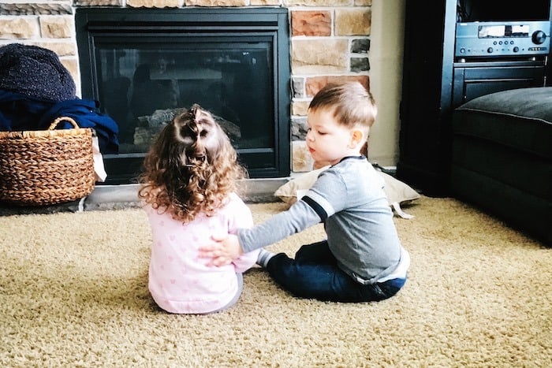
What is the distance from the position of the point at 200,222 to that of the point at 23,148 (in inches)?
45.0

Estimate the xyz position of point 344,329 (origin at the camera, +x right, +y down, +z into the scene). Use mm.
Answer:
(137, 293, 1040)

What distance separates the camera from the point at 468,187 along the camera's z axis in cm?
195

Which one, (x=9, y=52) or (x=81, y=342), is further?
(x=9, y=52)

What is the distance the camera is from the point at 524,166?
1.60m

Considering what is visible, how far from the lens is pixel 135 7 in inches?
89.5

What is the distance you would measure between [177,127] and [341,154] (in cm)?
36

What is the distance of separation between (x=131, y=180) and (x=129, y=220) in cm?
60

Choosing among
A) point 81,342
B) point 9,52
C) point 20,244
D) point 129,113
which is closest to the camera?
point 81,342

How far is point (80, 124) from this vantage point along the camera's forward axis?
2.02m

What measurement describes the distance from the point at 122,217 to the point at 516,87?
64.9 inches

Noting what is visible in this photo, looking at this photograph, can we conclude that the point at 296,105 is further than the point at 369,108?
Yes

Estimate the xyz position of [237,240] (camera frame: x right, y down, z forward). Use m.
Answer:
(-0.08, 0.12, 1.08)

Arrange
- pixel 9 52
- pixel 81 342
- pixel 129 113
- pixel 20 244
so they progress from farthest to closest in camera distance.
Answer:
pixel 129 113, pixel 9 52, pixel 20 244, pixel 81 342

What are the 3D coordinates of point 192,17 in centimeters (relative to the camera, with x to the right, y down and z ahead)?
(-37, -74, 231)

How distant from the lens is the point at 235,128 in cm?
252

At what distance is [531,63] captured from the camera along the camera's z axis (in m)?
2.11

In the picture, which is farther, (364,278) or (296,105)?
(296,105)

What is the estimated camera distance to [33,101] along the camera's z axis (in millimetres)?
2002

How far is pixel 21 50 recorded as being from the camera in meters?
2.06

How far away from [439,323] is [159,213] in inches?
24.3

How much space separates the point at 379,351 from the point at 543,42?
5.52 ft

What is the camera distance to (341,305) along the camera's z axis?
1.16 metres
